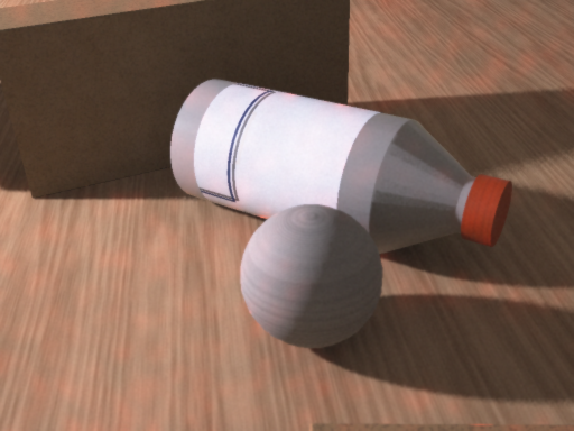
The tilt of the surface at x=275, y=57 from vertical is 0°.
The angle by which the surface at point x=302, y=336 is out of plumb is 17°.
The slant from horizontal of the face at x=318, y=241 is 26°.
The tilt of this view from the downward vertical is 57°.
